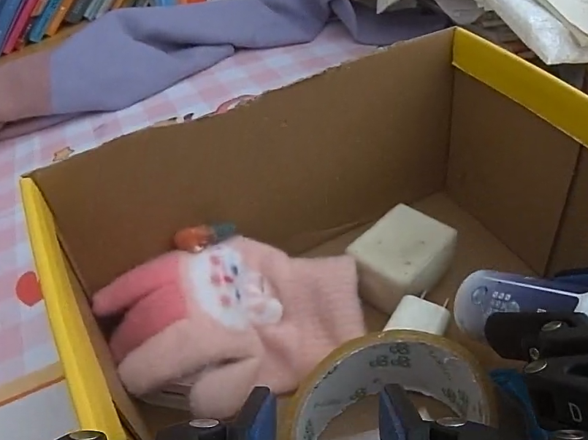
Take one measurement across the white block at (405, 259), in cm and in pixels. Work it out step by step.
Physical size ≈ 4.7 cm
Edge pixels: (374, 222), (430, 289)
Size in the image = √((430 − 374)² + (289 − 222)²) = 87 px
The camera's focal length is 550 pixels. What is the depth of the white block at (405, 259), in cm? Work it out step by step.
Depth = focal length × physical size / size in the image = 550 × 4.7 / 87 = 29.7 cm
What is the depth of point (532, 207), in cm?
28.2
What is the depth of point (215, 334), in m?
0.23
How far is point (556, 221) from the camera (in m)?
0.27
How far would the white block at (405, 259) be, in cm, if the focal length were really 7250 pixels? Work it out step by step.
Depth = focal length × physical size / size in the image = 7250 × 4.7 / 87 = 391.7 cm
